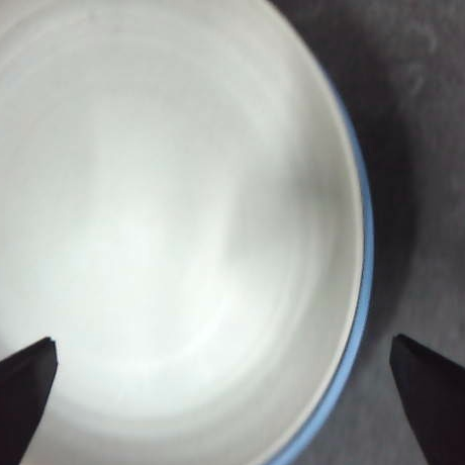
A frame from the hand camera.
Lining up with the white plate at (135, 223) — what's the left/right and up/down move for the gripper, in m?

0.038 left, 0.009 up

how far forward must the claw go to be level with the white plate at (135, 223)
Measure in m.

0.078

